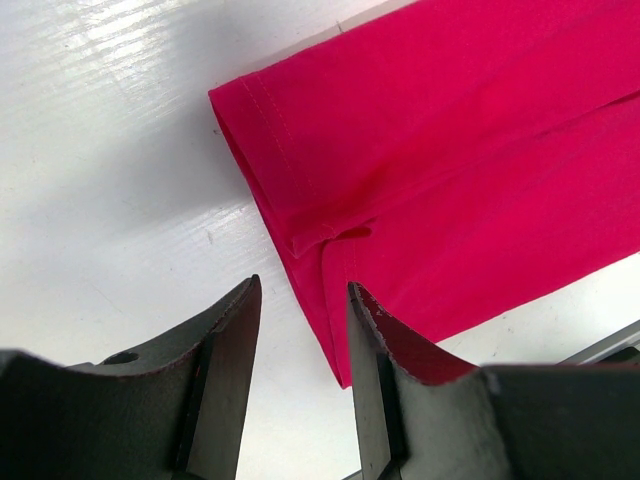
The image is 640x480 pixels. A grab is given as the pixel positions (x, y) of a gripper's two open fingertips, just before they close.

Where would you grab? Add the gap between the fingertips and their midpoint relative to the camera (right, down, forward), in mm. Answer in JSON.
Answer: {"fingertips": [[293, 185], [306, 270]], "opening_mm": 49, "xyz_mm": [-9, -6, 200]}

